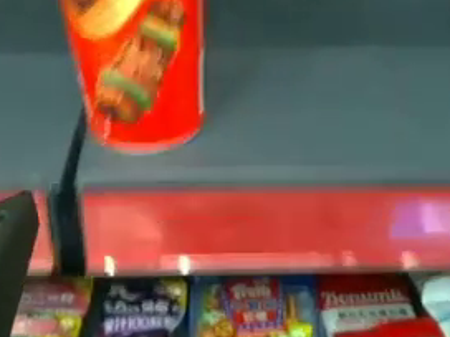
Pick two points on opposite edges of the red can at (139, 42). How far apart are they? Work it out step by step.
Actual size ~ 6.1 cm
Edge pixels: (70, 42), (202, 42)
Apparent size = 202 - 70 = 132 px
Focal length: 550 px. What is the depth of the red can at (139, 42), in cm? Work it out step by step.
Distance from the camera = focal length * actual size / apparent size = 550 * 6.1 / 132 = 25.4 cm
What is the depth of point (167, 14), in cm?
23.7
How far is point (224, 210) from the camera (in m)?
0.263
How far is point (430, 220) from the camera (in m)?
0.265
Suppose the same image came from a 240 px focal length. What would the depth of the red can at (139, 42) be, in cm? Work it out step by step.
Distance from the camera = focal length * actual size / apparent size = 240 * 6.1 / 132 = 11.1 cm
